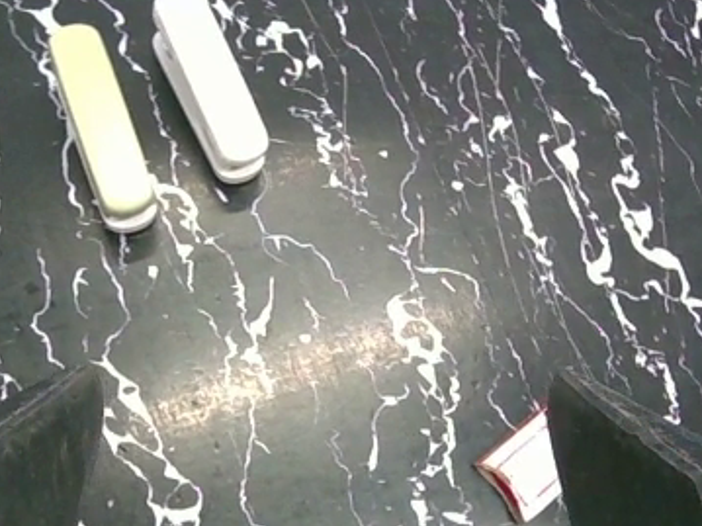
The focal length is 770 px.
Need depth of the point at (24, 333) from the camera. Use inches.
15.4 inches.
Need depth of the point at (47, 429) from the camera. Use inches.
4.7 inches.
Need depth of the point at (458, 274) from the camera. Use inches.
17.8 inches.
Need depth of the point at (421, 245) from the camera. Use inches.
17.9 inches.
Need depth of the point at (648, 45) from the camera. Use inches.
21.4 inches.
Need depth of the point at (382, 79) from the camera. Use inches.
19.2 inches.
